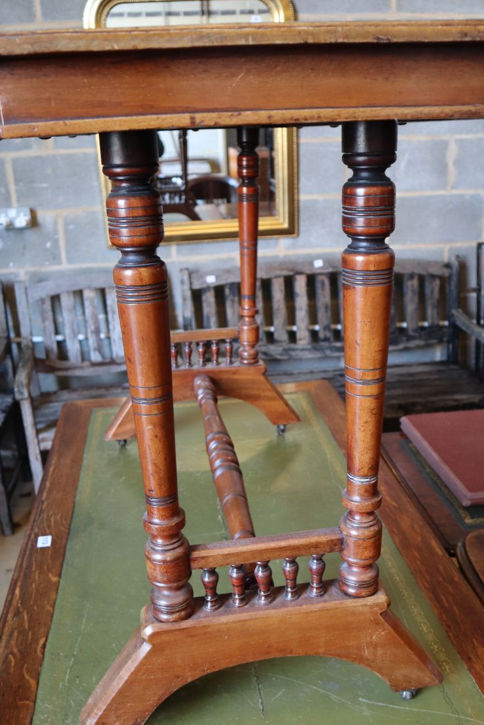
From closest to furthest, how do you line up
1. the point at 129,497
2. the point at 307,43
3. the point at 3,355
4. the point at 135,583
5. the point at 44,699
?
the point at 307,43, the point at 44,699, the point at 135,583, the point at 129,497, the point at 3,355

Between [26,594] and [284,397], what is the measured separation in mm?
1307

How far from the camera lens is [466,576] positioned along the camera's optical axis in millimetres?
1490

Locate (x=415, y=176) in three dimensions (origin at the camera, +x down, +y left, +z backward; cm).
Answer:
(-91, -85, -357)

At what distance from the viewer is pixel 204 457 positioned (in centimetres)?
211

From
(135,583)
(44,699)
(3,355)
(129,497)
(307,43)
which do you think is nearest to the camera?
(307,43)

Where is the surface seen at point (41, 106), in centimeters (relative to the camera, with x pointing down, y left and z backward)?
(-30, 24, -87)

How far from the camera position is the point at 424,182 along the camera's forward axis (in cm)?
358

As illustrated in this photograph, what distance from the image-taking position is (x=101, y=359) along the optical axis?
3.45 m

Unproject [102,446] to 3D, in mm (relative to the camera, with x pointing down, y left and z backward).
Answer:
(263, 435, -2209)

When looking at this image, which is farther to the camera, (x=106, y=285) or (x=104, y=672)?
(x=106, y=285)

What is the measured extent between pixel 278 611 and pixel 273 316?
2572 millimetres

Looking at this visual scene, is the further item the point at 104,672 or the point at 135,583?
the point at 135,583

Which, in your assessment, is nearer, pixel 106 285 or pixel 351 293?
pixel 351 293

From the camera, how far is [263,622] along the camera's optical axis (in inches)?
42.1

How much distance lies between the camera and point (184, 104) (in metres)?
0.88

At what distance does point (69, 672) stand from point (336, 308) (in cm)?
270

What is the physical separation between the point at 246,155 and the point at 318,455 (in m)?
0.92

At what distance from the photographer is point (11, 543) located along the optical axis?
117 inches

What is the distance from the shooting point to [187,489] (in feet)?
6.26

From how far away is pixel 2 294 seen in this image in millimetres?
3319

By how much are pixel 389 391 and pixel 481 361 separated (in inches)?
25.3

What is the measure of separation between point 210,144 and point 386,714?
113 inches
